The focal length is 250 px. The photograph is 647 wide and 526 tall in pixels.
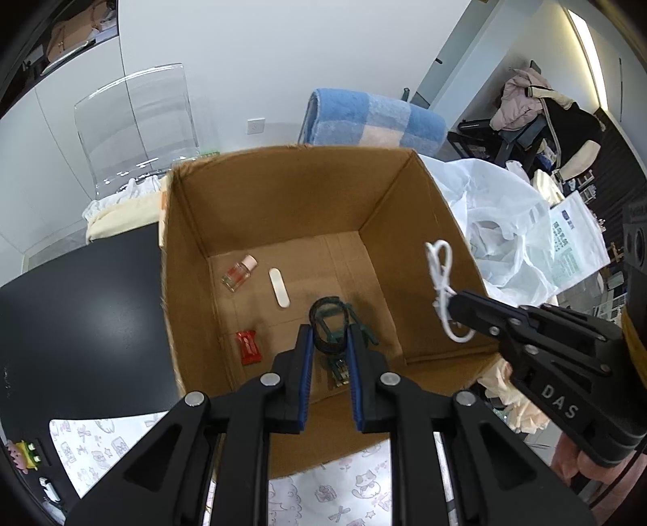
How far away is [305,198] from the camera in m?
0.291

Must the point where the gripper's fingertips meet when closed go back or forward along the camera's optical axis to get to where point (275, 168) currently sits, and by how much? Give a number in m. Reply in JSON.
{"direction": "forward", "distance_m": 0.097}

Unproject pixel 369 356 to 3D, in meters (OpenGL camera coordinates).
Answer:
(0.018, -0.038, -0.099)

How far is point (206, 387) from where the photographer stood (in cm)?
16.7

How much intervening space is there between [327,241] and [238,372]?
24.3 centimetres

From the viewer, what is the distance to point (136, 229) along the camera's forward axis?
1.118 feet

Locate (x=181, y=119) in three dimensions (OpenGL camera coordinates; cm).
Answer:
(-49.8, 50.2, -62.7)

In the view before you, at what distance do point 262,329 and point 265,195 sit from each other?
0.183 meters

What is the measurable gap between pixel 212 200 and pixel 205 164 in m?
0.051

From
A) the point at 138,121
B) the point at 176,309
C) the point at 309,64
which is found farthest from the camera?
the point at 309,64

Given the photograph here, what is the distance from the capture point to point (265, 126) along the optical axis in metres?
0.920

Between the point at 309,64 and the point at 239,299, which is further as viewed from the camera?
the point at 309,64

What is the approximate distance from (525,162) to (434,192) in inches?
86.64

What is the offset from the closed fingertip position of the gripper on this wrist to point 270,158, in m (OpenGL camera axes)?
(-0.053, 0.136, -0.081)

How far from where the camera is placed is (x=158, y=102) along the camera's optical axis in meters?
0.519

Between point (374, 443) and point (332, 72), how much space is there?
108.0 cm

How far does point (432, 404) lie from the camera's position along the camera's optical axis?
6.8cm

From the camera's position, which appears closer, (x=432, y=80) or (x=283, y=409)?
(x=283, y=409)

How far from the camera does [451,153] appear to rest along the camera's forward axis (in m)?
1.775

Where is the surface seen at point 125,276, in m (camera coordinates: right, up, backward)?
(-0.335, -0.017, -0.309)

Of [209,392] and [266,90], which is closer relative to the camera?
[209,392]

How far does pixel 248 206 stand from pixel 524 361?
11.29 inches

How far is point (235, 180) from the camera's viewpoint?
22.0 cm

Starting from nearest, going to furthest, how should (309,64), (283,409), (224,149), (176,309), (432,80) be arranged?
(283,409) → (176,309) → (309,64) → (224,149) → (432,80)

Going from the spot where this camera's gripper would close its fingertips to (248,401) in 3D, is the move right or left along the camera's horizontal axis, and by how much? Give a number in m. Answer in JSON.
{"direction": "left", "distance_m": 0.025}

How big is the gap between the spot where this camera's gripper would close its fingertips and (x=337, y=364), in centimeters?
22.0

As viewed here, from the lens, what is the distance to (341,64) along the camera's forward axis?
2.396ft
